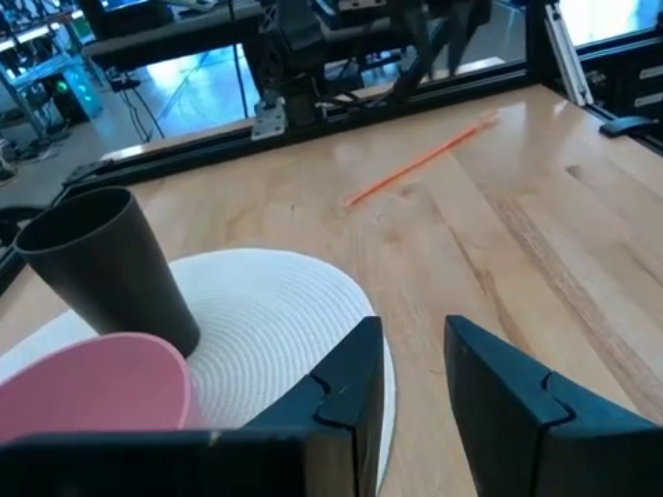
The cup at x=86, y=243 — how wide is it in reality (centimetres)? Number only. 8
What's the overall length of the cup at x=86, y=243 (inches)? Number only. 6
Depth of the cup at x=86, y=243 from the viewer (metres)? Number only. 0.28
